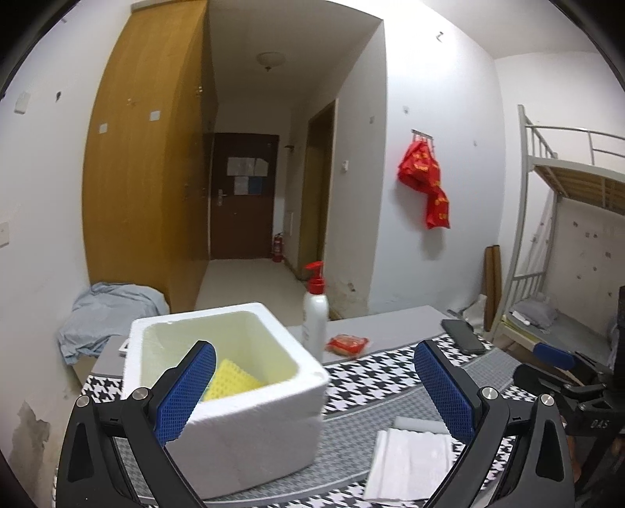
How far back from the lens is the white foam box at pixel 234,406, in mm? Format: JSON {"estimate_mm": 148}
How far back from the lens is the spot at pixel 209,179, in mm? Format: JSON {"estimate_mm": 3242}
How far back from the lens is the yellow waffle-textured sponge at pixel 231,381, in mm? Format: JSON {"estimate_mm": 254}
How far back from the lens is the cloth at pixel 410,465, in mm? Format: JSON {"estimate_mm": 222}
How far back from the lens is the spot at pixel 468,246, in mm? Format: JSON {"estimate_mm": 1791}
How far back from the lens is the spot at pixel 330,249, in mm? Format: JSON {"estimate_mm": 2149}
